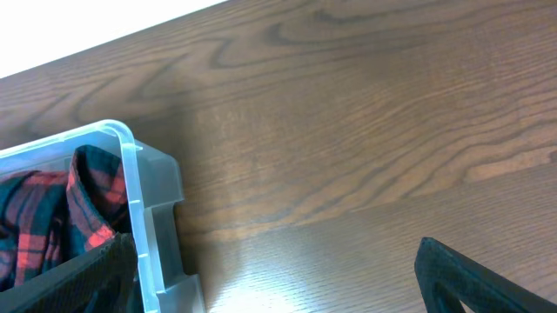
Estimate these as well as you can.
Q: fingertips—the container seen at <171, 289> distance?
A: About 24.6 cm straight-line.
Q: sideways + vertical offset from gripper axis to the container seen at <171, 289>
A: The in-plane displacement from the gripper axis to the container seen at <171, 289> amounts to 10.9 cm left and 17.6 cm down.
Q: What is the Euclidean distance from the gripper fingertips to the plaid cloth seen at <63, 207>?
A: 25.9 cm.
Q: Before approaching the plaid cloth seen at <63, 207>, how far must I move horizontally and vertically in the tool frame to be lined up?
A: The gripper should go 19.9 cm left and 8.1 cm down.
